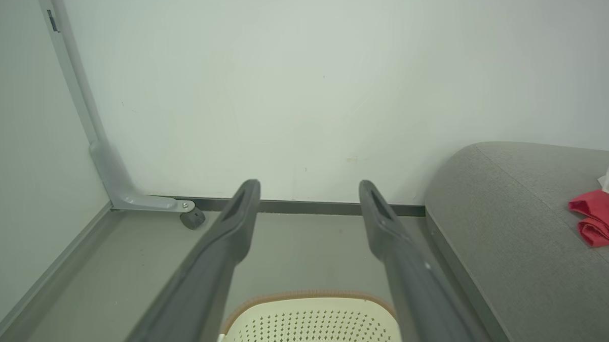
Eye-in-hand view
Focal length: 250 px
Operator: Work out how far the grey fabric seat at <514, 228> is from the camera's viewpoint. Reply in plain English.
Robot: Around 44.8 centimetres.
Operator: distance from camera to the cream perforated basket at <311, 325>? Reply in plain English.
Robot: 46.8 centimetres, roughly.
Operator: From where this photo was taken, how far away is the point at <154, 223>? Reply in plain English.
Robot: 69.7 centimetres from the camera.
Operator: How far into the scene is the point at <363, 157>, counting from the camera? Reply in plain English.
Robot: Estimated at 69.4 centimetres.
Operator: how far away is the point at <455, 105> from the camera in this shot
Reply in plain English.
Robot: 62.2 centimetres or so.
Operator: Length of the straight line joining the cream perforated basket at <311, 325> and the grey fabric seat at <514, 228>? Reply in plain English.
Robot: Around 43.0 centimetres, point to point.
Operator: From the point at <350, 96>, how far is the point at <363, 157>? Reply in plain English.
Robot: I'd say 17.9 centimetres.
